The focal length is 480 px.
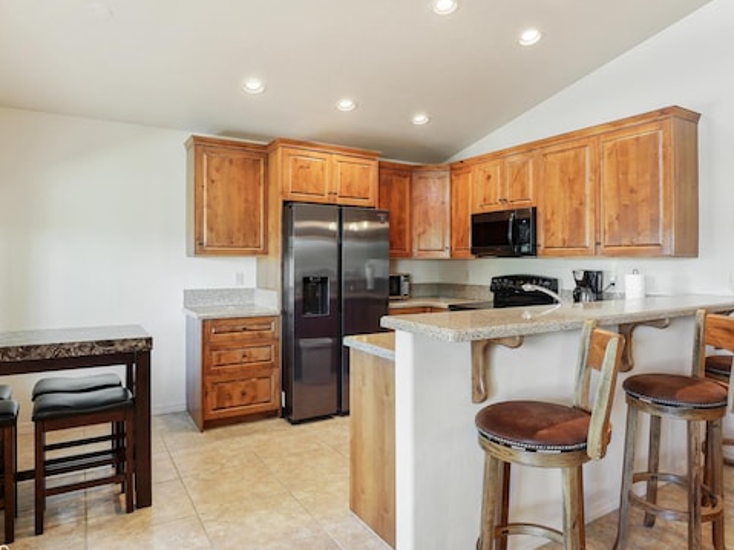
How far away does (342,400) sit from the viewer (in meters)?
4.31

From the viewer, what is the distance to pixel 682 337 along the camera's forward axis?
2809mm

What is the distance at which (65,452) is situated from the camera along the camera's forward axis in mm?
3482

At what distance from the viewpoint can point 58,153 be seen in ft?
13.0

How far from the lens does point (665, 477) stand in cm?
221

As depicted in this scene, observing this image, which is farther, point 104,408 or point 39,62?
point 39,62

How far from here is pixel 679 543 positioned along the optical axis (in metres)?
2.25

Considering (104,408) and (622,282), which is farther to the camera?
(622,282)

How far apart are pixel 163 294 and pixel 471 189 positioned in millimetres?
3054

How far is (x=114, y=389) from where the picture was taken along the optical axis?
2778 millimetres

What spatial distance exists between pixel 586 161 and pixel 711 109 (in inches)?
33.8

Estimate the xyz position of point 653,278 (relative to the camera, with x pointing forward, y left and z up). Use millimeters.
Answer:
(3562, -2168, -22)

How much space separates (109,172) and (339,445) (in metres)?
2.92

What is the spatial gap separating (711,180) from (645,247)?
65 cm

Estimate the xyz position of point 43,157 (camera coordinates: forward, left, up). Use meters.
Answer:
(3.91, 2.55, 0.94)

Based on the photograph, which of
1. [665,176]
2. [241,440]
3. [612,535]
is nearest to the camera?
[612,535]

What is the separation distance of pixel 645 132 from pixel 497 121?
171 cm

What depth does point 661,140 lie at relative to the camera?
312cm

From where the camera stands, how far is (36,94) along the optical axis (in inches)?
142

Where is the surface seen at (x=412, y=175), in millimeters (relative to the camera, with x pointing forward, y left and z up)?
(5199, -506, 1086)

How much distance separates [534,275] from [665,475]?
2601mm

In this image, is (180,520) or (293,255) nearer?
(180,520)

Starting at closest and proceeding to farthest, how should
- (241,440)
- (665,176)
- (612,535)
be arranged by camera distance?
(612,535) → (665,176) → (241,440)
